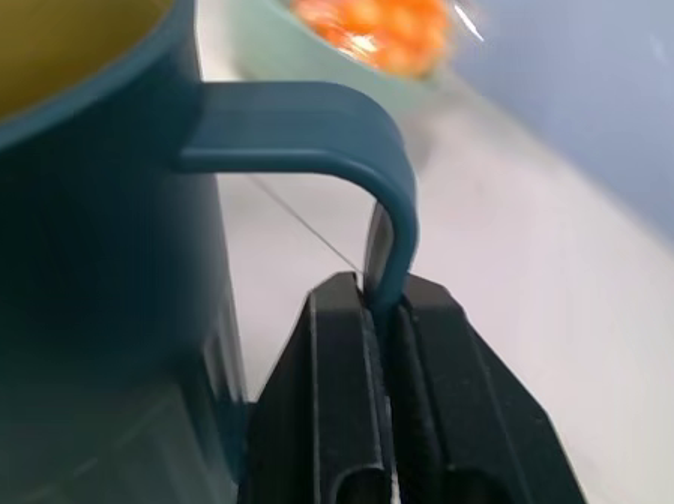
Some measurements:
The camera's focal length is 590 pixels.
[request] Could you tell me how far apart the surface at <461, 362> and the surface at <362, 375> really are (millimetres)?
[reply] approximately 12 millimetres
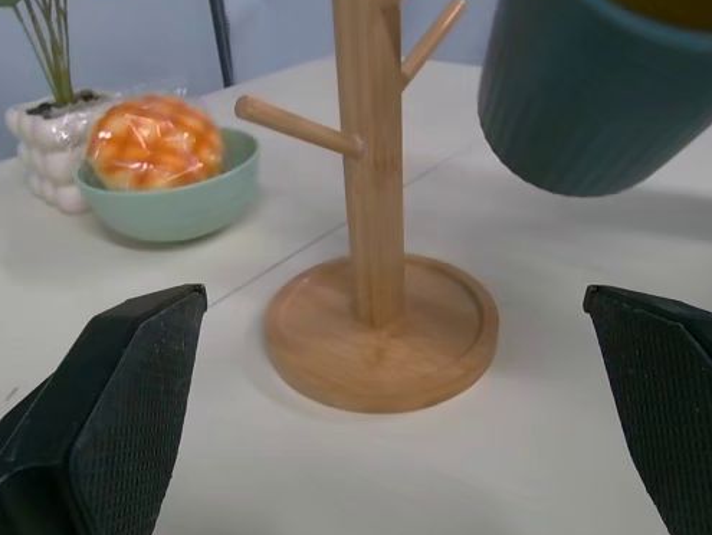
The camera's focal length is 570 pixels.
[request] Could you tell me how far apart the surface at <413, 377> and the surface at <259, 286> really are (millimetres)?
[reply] approximately 132 millimetres
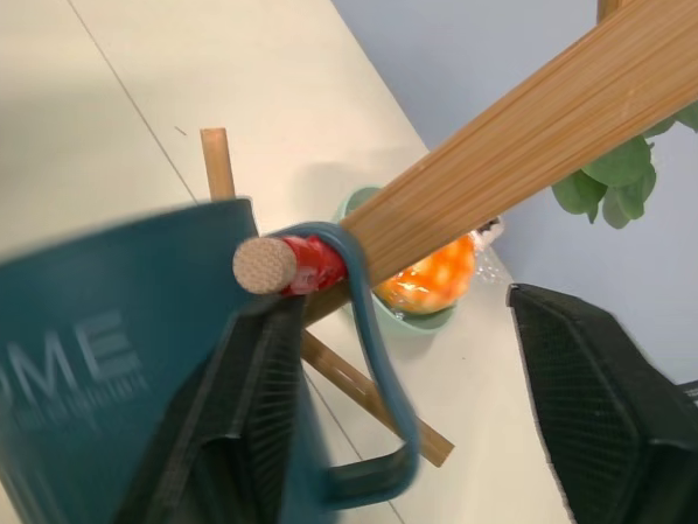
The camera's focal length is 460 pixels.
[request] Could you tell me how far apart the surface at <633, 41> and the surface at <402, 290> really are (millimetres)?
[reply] approximately 291 millimetres
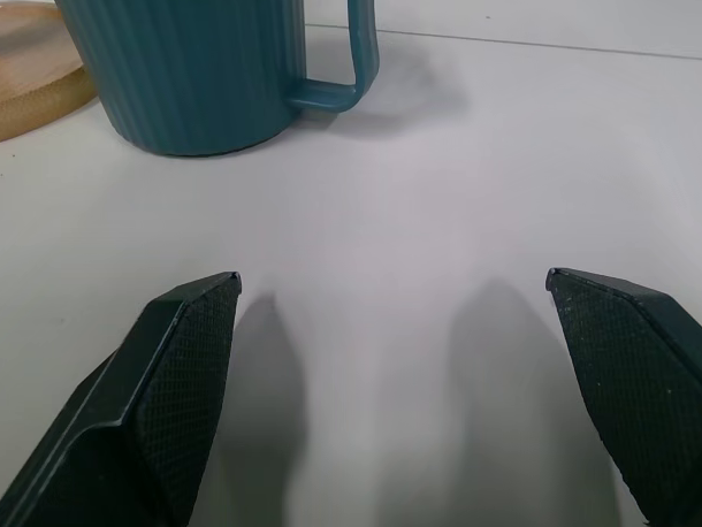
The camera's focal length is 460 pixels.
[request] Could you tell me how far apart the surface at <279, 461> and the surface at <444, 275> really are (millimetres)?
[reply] approximately 64 millimetres
